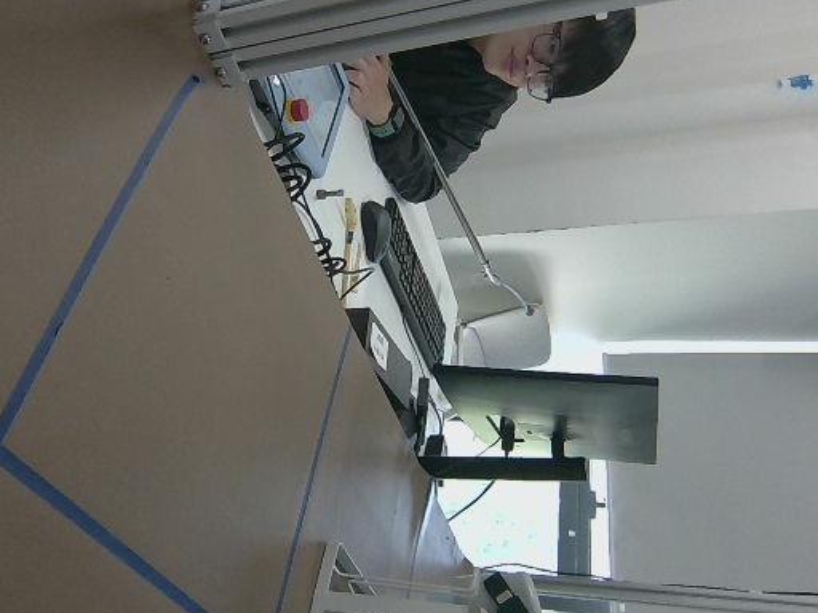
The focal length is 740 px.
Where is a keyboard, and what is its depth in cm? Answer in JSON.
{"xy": [400, 265], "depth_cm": 141.4}
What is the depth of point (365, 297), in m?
1.278
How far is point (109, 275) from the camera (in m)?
0.503
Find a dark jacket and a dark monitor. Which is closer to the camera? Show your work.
Dark jacket: pixel (457, 99), depth ≈ 144.1 cm
Dark monitor: pixel (603, 417), depth ≈ 116.3 cm
Depths: 116.3 < 144.1
Closer: dark monitor
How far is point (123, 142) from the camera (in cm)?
52.5
